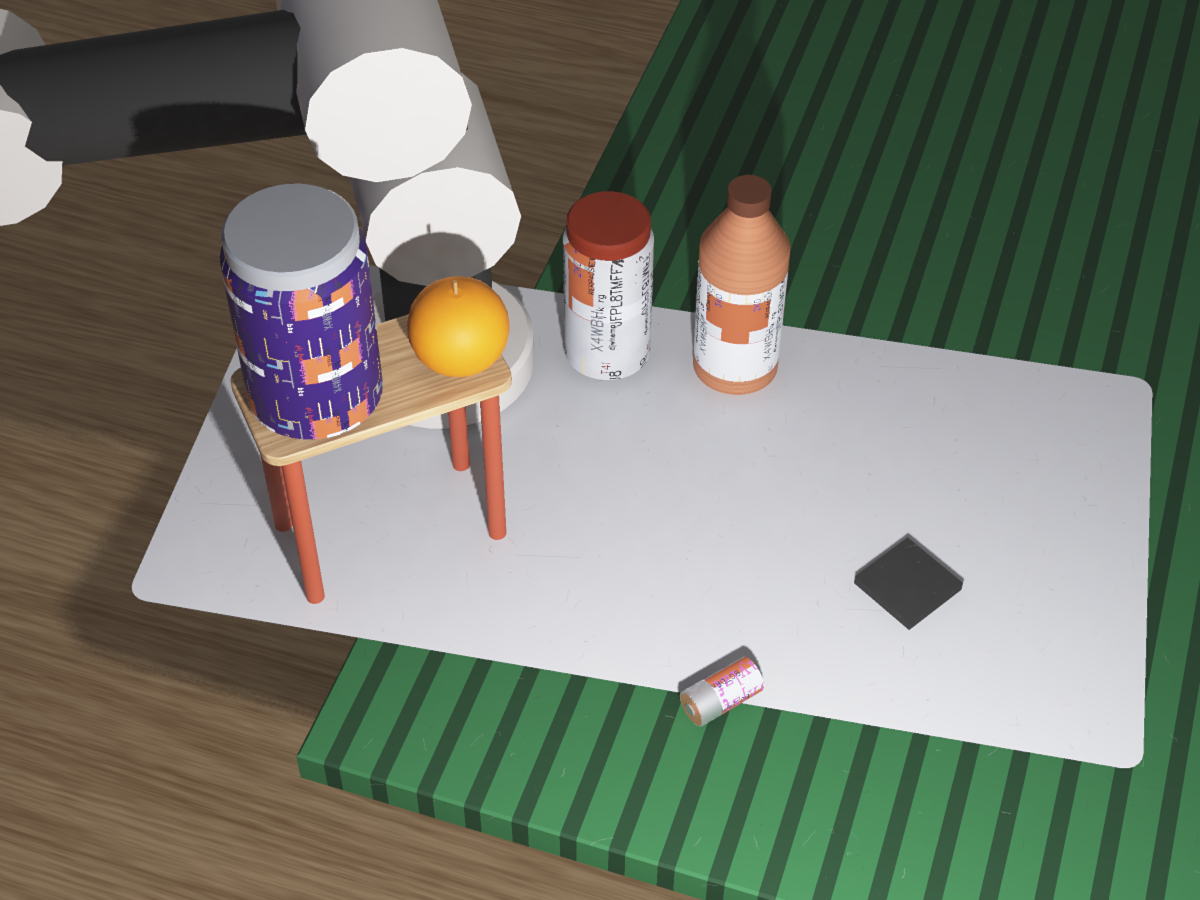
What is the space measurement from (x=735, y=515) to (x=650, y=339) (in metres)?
0.166

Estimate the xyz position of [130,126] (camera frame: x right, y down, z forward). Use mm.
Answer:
(-307, -212, 1278)

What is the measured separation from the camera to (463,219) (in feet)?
4.272

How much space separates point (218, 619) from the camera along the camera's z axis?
2164 millimetres

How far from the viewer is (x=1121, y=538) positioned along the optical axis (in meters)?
1.378

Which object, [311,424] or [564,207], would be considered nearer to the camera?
[311,424]

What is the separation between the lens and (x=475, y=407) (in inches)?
56.23

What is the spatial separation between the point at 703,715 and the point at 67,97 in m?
0.579

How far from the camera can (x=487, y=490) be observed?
1337 mm

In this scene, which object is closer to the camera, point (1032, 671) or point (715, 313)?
point (1032, 671)

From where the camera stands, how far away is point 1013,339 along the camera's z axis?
1504 millimetres

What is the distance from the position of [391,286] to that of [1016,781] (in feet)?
1.790

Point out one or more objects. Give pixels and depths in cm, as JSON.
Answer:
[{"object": "tile", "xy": [908, 583], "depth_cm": 134.2}]

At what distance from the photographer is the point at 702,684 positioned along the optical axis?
1267 mm

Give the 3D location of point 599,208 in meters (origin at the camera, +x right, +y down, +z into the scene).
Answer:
(0.000, -0.172, 1.392)

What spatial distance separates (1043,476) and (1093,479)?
0.118 ft

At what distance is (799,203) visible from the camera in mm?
1604

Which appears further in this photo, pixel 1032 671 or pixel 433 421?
pixel 433 421
